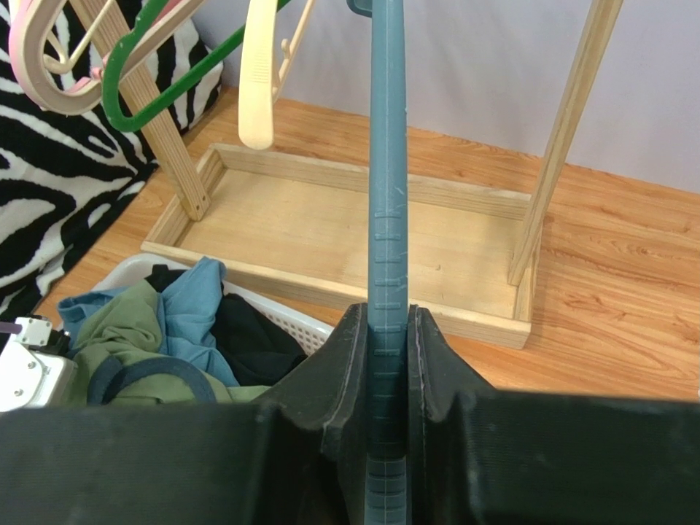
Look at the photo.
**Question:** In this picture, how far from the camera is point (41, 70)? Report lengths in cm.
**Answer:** 36.0cm, roughly.

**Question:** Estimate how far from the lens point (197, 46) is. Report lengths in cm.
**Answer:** Around 87.6cm.

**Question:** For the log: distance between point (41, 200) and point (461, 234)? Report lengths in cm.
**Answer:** My estimate is 63.5cm.

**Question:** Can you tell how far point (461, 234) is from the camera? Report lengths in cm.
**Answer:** Roughly 73.3cm.

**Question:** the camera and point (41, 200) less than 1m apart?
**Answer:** yes

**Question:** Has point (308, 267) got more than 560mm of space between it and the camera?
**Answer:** yes

